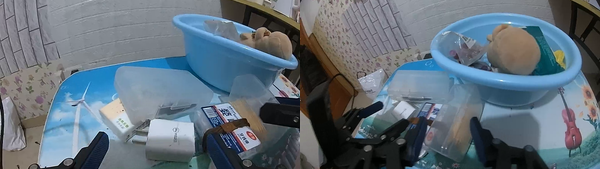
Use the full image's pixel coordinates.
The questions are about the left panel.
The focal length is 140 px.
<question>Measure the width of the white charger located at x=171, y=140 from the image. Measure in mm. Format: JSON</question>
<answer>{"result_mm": 44}</answer>
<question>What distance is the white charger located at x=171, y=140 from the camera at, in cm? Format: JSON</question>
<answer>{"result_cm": 12.0}</answer>
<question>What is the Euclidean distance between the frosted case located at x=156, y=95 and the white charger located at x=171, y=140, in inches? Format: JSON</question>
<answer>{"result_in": 1.7}</answer>
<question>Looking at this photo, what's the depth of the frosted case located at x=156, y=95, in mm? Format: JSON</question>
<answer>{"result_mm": 123}</answer>
